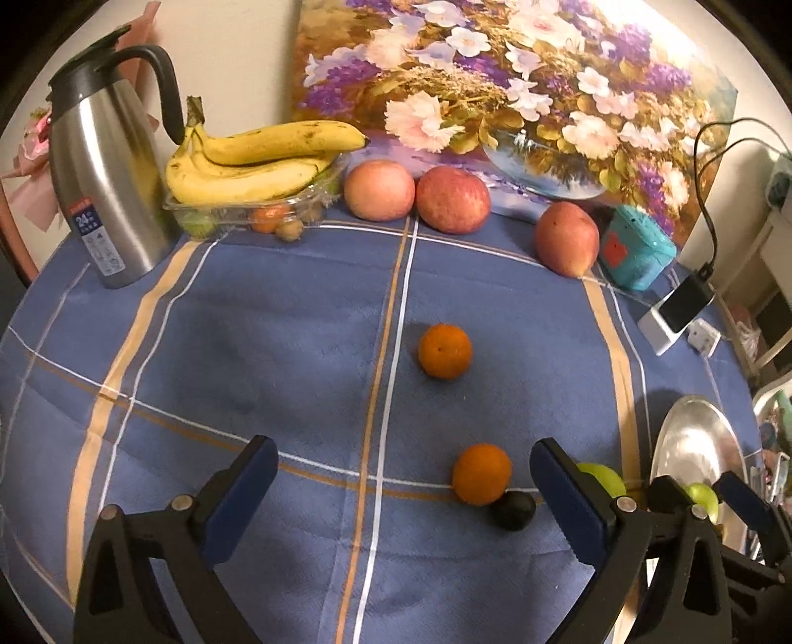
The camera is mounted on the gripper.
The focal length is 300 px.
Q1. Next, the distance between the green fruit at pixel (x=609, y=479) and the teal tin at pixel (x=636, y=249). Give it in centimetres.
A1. ~26.5 cm

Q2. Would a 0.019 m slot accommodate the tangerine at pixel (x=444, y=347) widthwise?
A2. Nope

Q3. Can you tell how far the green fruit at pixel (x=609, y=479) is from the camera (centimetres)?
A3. ~14.6 cm

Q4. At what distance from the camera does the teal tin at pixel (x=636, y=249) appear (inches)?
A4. ~10.1 in

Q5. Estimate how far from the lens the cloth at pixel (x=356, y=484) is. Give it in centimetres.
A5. ~16.5 cm

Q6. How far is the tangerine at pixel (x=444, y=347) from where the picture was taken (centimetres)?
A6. ~19.2 cm

